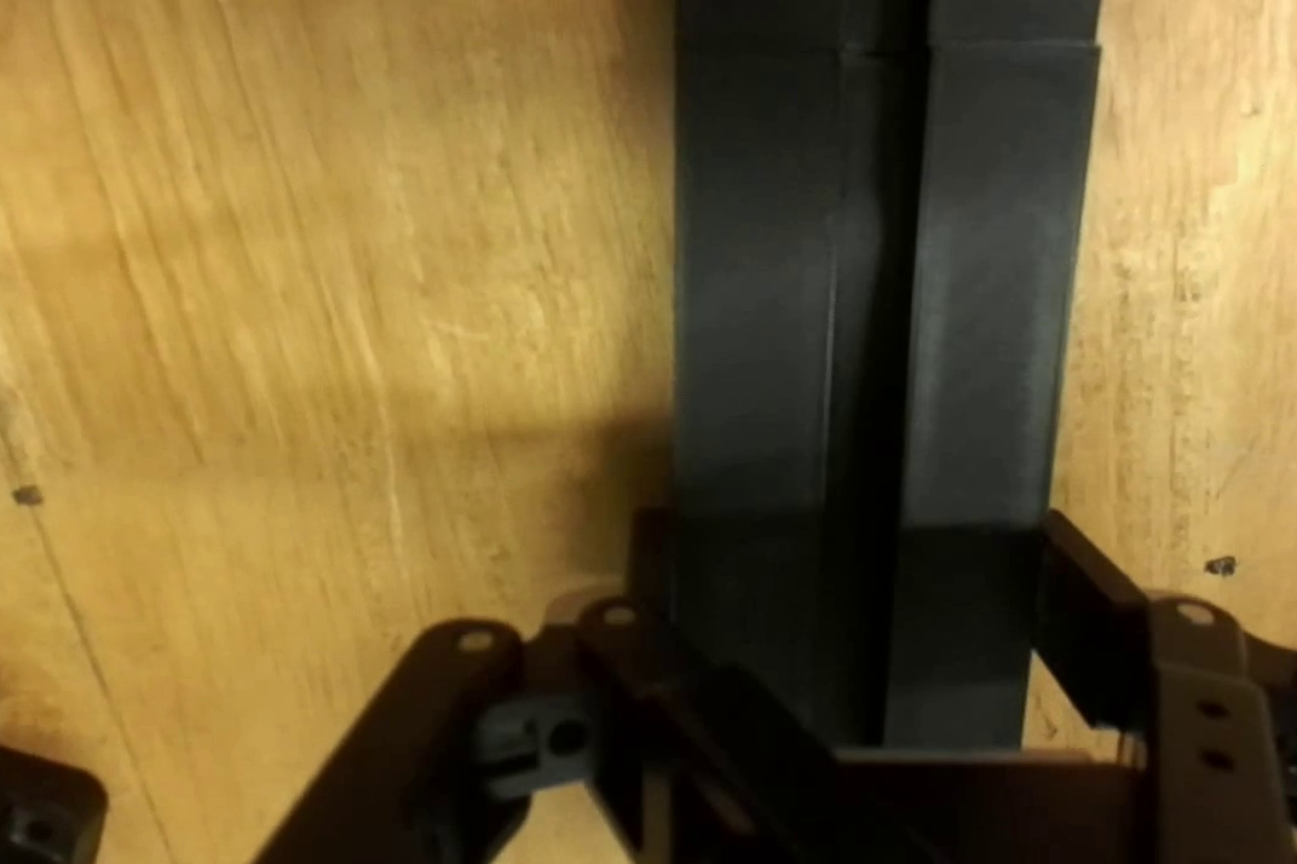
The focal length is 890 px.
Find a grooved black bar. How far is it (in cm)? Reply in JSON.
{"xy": [1012, 91], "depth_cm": 12.8}
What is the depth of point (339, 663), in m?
0.183
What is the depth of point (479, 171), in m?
0.153
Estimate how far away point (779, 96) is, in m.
0.127
